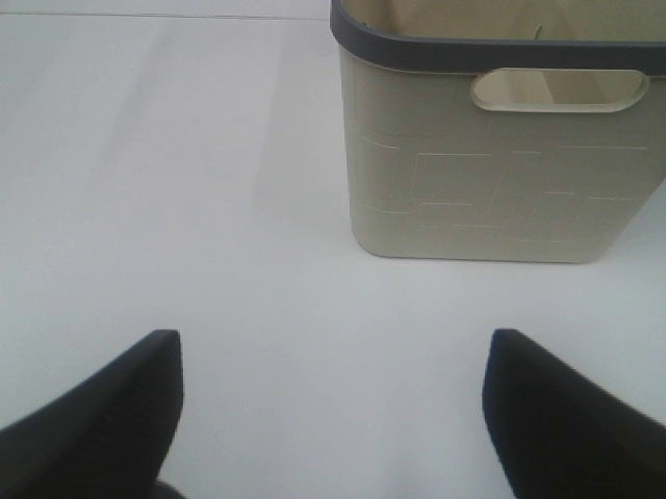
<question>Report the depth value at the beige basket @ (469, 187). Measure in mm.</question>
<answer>Around 355 mm.</answer>
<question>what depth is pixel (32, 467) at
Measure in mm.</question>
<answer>Around 66 mm.</answer>
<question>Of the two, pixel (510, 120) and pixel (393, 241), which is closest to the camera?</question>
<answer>Looks like pixel (510, 120).</answer>
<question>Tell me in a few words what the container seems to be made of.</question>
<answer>Molded plastic</answer>
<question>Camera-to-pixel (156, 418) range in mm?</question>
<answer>Somewhere near 103 mm.</answer>
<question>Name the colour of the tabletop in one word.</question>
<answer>White</answer>
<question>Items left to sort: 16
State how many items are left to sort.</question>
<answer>There are 16 items left to sort.</answer>
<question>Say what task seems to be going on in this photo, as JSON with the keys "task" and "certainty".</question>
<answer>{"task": "a gripper working near a container on a table, perhaps to put something in or take something out", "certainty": "low"}</answer>
